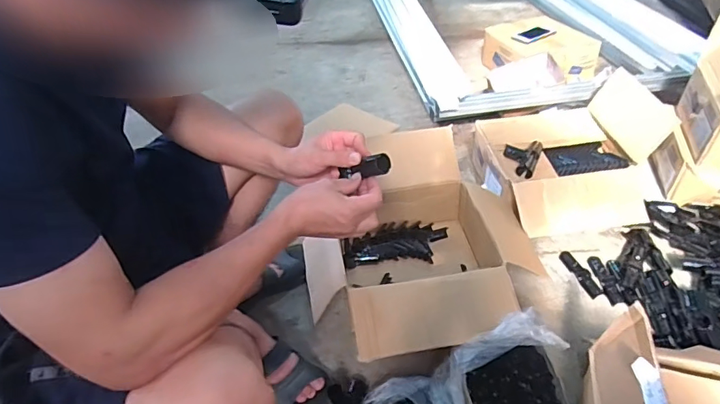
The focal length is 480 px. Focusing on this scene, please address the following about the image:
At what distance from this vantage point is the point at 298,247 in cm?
116.3

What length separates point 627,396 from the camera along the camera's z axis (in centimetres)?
64.7

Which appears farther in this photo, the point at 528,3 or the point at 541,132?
the point at 528,3

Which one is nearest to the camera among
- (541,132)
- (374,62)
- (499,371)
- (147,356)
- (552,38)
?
(147,356)

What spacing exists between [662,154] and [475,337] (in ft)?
2.632

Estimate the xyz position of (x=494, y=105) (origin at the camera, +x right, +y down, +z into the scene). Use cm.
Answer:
(38.0, -27.2, 136.2)

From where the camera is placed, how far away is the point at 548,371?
0.834 m

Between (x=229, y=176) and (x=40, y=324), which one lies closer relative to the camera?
(x=40, y=324)

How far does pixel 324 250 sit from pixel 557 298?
0.505 meters

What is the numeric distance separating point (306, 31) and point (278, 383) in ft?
5.059

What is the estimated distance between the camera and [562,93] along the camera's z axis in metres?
1.415

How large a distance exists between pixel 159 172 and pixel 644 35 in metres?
1.562

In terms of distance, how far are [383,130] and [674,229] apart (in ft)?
2.737

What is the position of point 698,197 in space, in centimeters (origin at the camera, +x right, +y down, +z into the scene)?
(81.7, -1.0, 116.0)

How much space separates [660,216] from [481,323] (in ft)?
2.026

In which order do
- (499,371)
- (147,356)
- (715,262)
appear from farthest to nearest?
(715,262) > (499,371) > (147,356)

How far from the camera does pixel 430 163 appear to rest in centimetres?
113.9

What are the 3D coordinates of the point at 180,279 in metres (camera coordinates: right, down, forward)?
(-0.194, 0.083, 0.519)

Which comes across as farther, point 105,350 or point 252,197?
point 252,197

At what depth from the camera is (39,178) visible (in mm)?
463

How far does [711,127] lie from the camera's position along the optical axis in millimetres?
1077

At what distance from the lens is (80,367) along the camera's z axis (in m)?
0.469

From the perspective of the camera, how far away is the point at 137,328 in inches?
19.37
